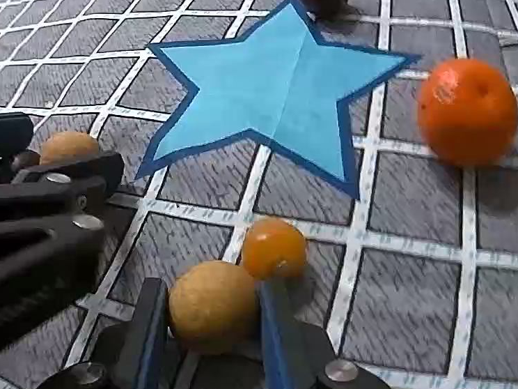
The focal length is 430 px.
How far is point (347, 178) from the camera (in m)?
0.147
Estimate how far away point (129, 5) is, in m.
0.261
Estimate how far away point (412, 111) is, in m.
0.158
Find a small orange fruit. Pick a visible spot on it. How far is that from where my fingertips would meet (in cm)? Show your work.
Where the fingertips would meet: pixel (213, 302), depth ≈ 12.9 cm
Small orange fruit: pixel (275, 249), depth ≈ 12.2 cm
Forward = object depth - fingertip depth = 12.2 - 12.9 = -0.7 cm
Right of the fingertips ≈ 1.8 cm
Down from the fingertips ≈ -1.8 cm
Distance = √(forward² + right² + down²) = √((-0.7)² + 1.8² + (-1.8)²) = 2.6 cm
